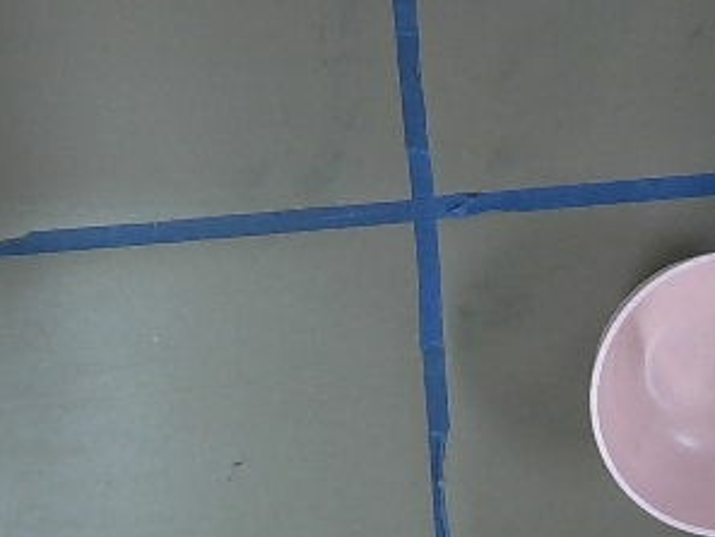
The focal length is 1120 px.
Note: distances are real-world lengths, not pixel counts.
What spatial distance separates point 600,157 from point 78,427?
26.0 centimetres

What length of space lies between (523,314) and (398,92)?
11.2cm

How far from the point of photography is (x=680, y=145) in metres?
0.48

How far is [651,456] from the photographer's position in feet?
1.58

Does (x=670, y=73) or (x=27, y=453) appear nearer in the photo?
(x=670, y=73)

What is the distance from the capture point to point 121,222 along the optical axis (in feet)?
1.61

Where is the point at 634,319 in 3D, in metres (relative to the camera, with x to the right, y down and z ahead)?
(0.121, 0.022, 0.486)

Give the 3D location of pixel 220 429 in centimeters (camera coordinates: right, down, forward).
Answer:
(-6.1, 7.2, 50.5)

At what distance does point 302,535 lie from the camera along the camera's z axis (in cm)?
51.3

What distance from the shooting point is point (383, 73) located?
476 mm

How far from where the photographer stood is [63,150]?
48.6 centimetres

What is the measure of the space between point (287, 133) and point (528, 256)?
0.12 meters

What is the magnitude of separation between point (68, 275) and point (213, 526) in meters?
0.13

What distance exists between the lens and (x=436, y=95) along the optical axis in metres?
0.48

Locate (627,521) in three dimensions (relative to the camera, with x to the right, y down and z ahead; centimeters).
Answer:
(12.4, 11.6, 50.9)

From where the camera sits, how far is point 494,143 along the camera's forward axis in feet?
1.57

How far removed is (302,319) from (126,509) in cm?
11.9

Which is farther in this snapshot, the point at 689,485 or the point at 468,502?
the point at 468,502

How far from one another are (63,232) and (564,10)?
0.24 meters

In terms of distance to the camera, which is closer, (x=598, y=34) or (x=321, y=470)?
(x=598, y=34)

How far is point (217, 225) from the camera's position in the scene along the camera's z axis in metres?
0.49
